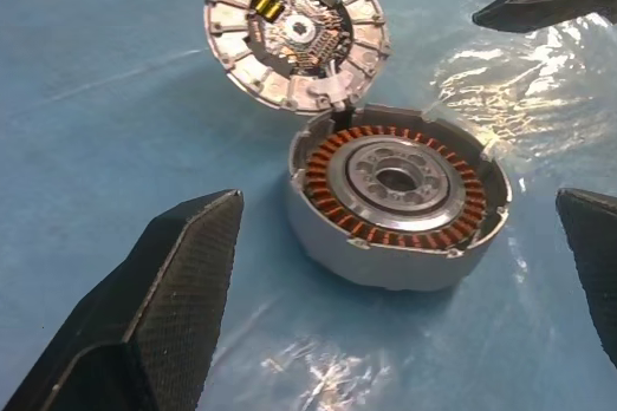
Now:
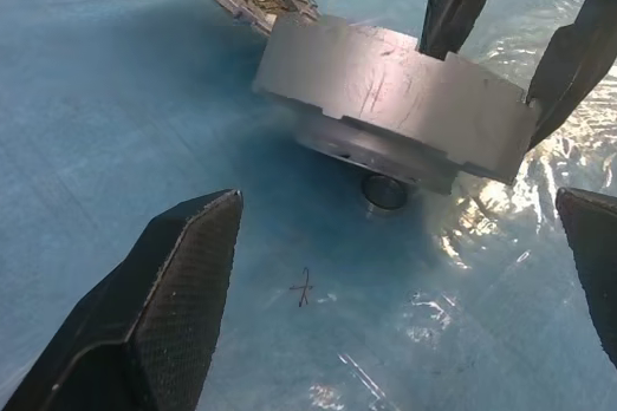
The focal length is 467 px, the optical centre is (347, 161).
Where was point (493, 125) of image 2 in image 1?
moved
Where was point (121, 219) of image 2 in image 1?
hidden
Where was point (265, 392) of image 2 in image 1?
out of view
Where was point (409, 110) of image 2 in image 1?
moved
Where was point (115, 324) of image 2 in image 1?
on the gripper
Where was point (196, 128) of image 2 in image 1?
hidden
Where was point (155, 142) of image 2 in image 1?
hidden
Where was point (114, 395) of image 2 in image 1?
on the gripper
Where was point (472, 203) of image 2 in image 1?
hidden
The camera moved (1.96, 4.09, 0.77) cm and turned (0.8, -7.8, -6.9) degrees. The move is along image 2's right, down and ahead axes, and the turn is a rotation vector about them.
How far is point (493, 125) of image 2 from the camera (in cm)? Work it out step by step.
Same point in image 1: it moved, so can't triangulate
Depth ≈ 13.5 cm
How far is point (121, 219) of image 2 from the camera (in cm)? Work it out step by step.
Same point in image 1: hidden, so can't triangulate
Depth ≈ 15.9 cm
